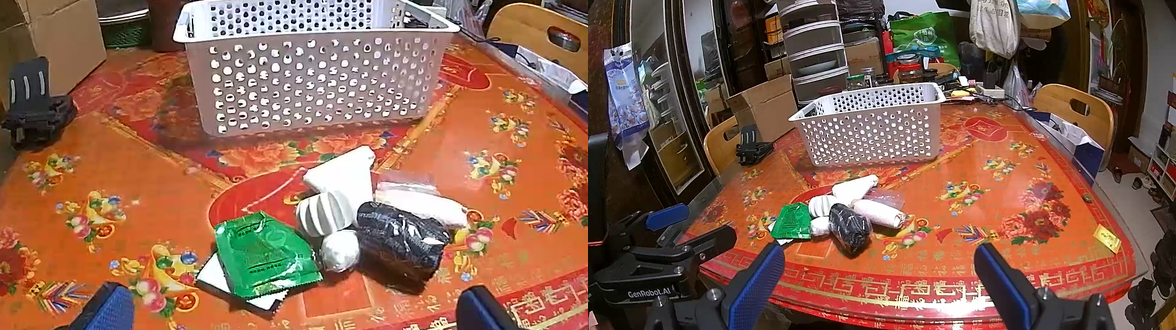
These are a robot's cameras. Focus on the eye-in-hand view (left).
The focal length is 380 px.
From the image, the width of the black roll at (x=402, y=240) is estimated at 0.045 m.
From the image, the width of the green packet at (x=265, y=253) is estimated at 0.064 m.
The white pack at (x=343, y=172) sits 0.330 m from the camera.
